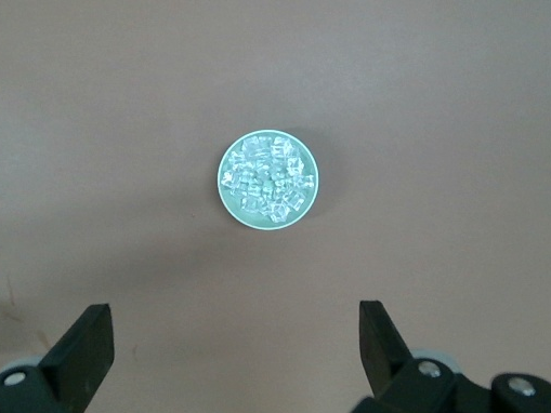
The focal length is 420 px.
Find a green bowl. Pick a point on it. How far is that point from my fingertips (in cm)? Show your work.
Where the fingertips would meet: at (236, 309), depth ≈ 16.4 cm
Green bowl: at (256, 221), depth ≈ 56.7 cm
Forward = object depth - fingertip depth = 56.7 - 16.4 = 40.3 cm
Right of the fingertips ≈ -0.1 cm
Down from the fingertips ≈ 2.6 cm
Distance = √(forward² + right² + down²) = √(40.3² + (-0.1)² + 2.6²) = 40.4 cm
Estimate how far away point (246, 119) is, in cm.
60.3
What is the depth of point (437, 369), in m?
0.101
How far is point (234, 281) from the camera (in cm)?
62.2
